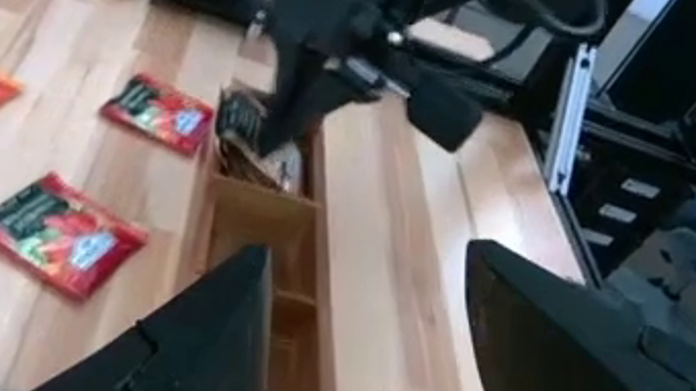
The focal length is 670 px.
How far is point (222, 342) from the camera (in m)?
0.072
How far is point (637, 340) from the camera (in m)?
0.070
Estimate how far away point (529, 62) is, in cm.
76.4
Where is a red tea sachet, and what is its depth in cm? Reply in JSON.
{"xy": [56, 234], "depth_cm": 37.8}
